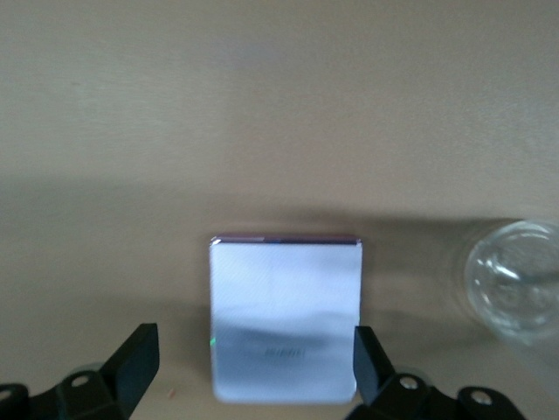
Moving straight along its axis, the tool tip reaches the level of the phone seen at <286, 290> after 0.9 cm.
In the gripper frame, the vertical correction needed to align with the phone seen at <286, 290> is 1.9 cm up.
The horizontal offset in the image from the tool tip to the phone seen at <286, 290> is 1.3 cm right.
